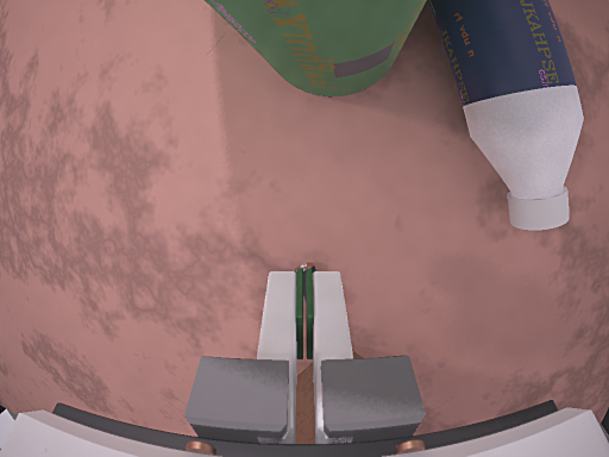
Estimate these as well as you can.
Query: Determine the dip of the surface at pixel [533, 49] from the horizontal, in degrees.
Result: ~10°
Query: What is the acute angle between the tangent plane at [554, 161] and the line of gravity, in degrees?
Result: ~62°
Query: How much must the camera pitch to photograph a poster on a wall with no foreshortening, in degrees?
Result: ~74°
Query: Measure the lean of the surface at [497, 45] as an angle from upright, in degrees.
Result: ~52°
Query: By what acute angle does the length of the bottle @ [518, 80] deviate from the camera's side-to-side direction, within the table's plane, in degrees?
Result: ~74°
